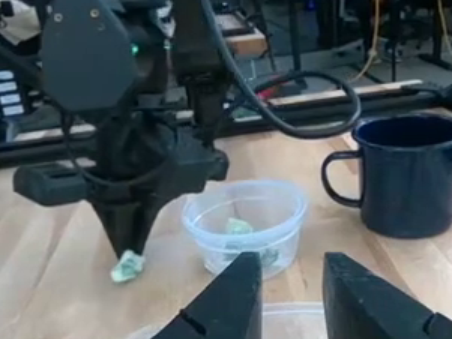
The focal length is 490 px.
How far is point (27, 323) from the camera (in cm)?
38.8
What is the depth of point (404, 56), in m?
4.278
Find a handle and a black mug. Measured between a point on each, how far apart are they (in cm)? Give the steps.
Handle: at (343, 155), depth ~ 45.7 cm
Black mug: at (397, 189), depth ~ 42.0 cm
Offset across the image ~ 5.2 cm
Depth offset = 45.7 - 42.0 = 3.7 cm
Straight-line distance = sqrt(offset across the image**2 + depth offset**2) = sqrt(5.2**2 + 3.7**2) = 6.4 cm
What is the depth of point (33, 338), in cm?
37.0
